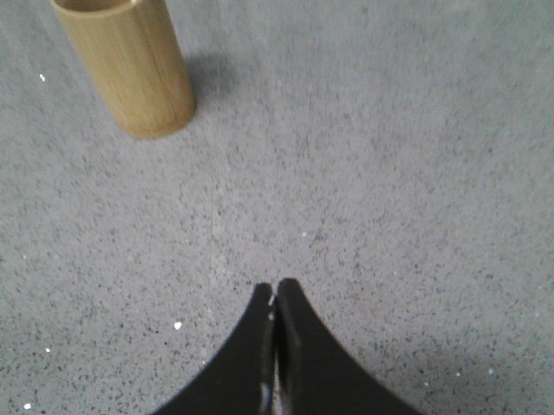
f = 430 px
(1) Along the tool's pointing axis, how far past the tip is the bamboo cylinder?
A: 334 mm B: 156 mm C: 228 mm
Solution: C: 228 mm
(2) Compared with the jaws, is the bamboo cylinder on the left or the right?
A: left B: right
Solution: A: left
